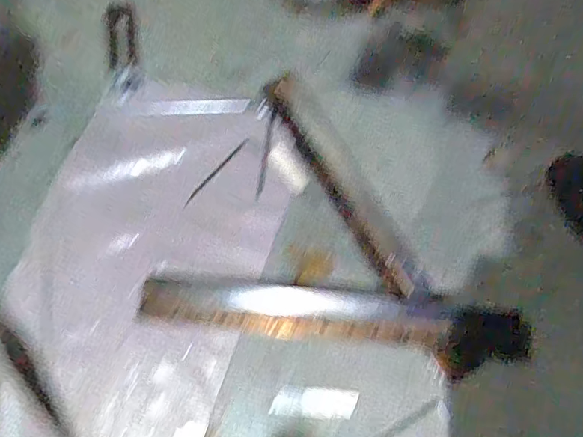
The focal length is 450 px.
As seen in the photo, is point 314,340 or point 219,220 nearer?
point 314,340

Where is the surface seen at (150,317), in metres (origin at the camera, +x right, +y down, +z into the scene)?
(-0.171, 0.120, 0.548)

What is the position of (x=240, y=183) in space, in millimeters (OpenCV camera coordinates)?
(-68, -46, 605)

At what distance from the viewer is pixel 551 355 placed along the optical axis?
0.479 m

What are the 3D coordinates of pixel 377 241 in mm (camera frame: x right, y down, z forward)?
(111, 30, 589)

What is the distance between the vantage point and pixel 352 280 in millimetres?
562

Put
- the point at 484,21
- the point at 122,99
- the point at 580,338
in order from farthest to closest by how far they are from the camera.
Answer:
the point at 122,99
the point at 484,21
the point at 580,338

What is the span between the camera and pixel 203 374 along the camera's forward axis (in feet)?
1.786

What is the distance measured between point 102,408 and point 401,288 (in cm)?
37.8

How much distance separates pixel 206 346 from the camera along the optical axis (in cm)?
54.6

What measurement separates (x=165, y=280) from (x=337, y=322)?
0.696 feet

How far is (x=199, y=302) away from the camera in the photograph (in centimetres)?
54.7

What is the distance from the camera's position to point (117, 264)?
22.08 inches

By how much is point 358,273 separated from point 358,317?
5.9 centimetres

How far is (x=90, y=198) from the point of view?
0.586 metres

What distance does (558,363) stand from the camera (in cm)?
47.7

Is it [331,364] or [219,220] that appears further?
[219,220]

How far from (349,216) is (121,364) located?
1.094 ft

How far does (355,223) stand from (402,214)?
2.55 inches

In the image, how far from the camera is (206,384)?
542mm

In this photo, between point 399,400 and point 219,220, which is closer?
point 399,400

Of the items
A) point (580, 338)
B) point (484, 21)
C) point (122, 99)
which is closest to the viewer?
point (580, 338)

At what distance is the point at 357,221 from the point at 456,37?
261 mm
